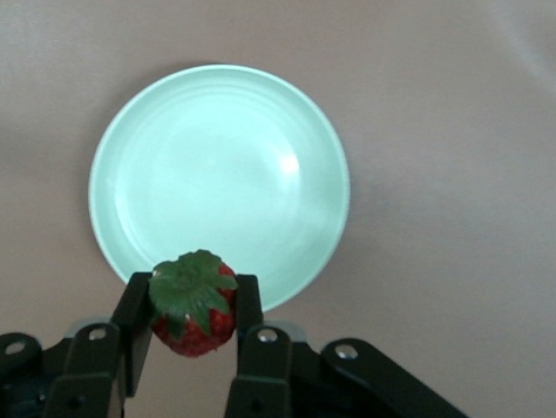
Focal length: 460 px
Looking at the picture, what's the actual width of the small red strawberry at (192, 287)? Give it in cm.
Roughly 2.5 cm
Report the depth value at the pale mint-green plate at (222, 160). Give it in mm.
Roughly 368 mm
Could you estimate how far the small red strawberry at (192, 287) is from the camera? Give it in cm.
Roughly 13.8 cm
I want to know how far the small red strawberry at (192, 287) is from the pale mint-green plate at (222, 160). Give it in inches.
Roughly 9.2 in
